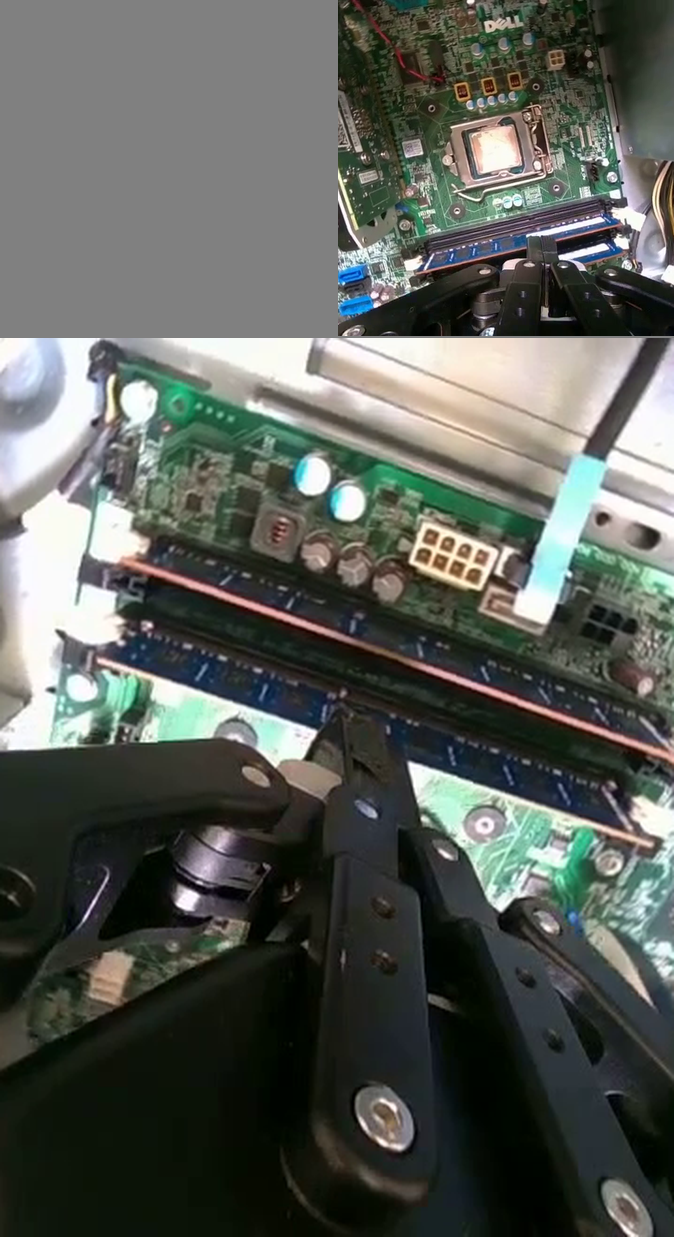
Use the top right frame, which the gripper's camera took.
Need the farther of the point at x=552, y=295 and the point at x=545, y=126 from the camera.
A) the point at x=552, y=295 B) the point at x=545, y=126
B)

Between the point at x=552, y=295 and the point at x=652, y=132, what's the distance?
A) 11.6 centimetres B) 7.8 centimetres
A)

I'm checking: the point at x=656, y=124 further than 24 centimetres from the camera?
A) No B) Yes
A)

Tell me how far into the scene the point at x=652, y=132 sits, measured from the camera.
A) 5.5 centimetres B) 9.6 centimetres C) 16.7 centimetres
C)

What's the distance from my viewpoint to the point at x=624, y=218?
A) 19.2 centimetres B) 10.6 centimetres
A)

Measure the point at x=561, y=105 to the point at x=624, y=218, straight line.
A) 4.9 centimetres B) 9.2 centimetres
B)

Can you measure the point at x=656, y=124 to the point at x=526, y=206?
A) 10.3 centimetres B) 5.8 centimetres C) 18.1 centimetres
A)

